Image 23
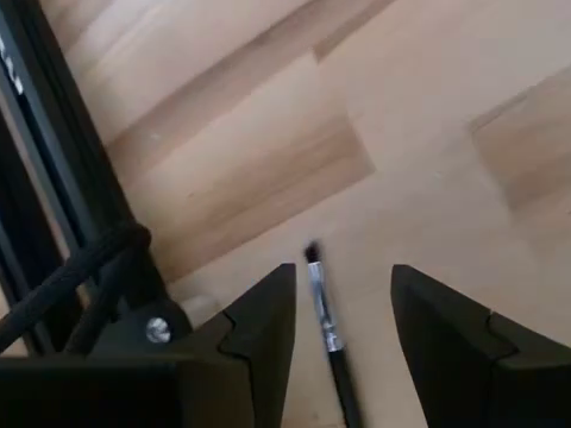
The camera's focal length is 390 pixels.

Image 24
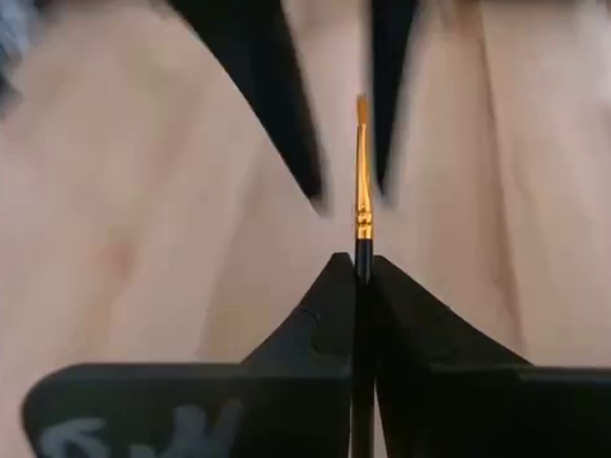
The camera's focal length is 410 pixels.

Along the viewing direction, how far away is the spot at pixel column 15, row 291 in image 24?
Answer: ~20.8 cm.
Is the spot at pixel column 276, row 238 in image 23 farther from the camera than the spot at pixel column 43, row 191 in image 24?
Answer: No.
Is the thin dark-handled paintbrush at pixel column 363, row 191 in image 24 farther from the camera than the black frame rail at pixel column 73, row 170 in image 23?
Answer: No.
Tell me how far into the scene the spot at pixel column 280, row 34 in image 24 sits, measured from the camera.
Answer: ~10.5 cm.
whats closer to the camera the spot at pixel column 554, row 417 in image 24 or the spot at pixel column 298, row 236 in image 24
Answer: The spot at pixel column 554, row 417 in image 24.
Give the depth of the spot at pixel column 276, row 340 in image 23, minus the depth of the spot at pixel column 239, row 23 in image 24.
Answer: -2.3 cm.
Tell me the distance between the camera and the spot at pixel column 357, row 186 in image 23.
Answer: ~12.2 cm.
